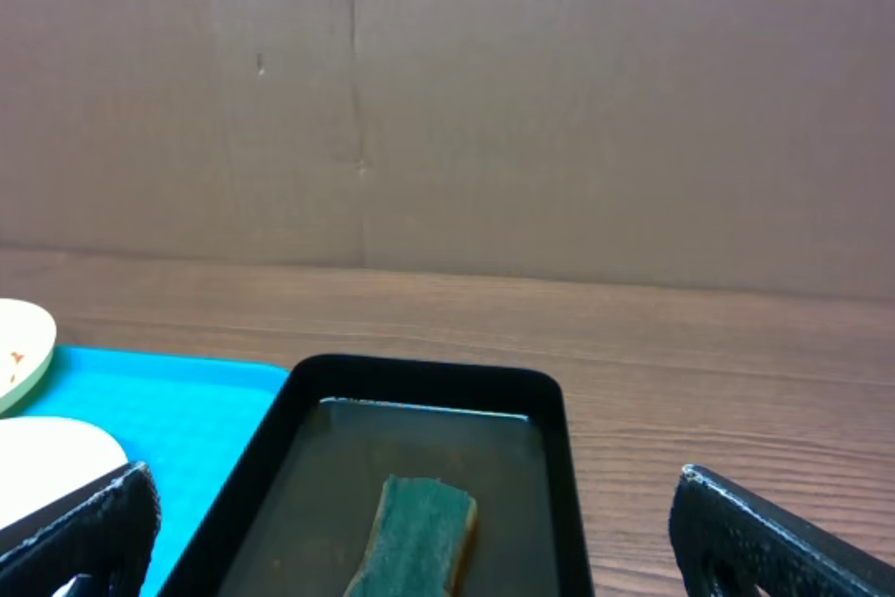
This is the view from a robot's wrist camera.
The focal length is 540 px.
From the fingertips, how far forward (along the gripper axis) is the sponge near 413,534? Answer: 12.5 centimetres
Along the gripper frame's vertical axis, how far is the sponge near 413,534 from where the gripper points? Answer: 15.1 centimetres down
